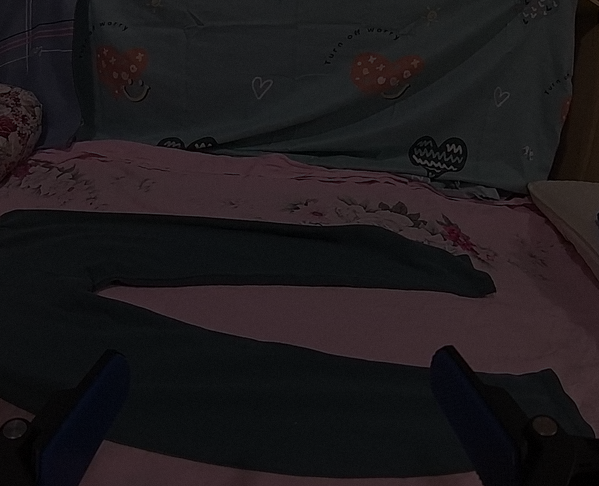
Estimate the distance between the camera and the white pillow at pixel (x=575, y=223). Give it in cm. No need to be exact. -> Close to 57 cm.
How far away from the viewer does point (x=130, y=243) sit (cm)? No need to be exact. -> 42 cm or so.
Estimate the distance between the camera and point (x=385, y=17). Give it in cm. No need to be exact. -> Approximately 64 cm.
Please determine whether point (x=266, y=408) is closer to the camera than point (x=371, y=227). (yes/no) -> Yes.
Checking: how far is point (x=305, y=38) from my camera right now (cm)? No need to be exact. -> Estimated at 66 cm.
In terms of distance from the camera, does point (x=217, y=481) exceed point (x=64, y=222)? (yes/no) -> No.
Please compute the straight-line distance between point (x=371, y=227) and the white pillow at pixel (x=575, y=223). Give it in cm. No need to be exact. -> It's about 46 cm.
